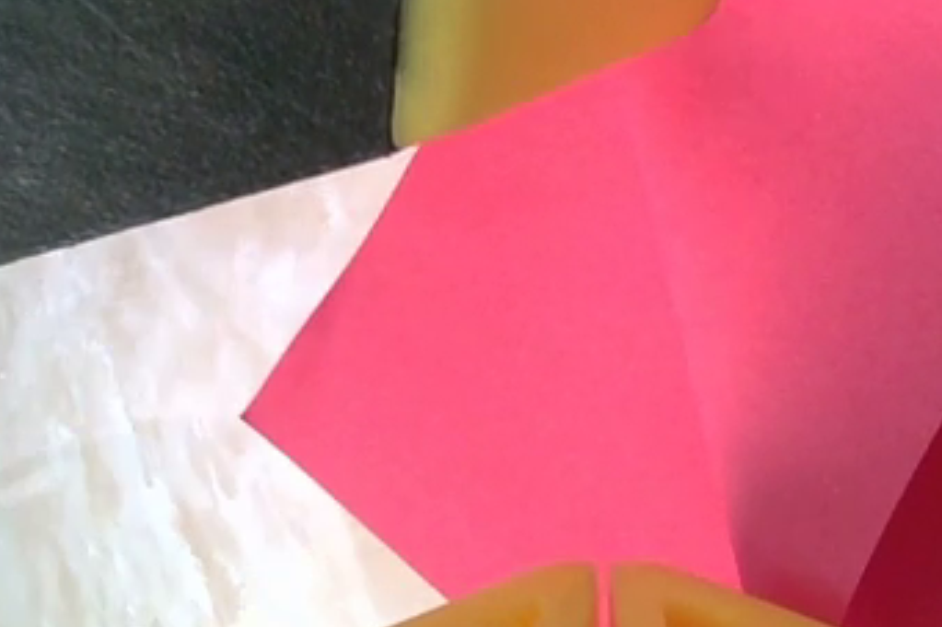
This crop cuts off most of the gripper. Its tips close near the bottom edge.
**How far are the pincers' tips from the pink paper sheet @ <669, 302>? Measure in cm.**
~3.9 centimeters

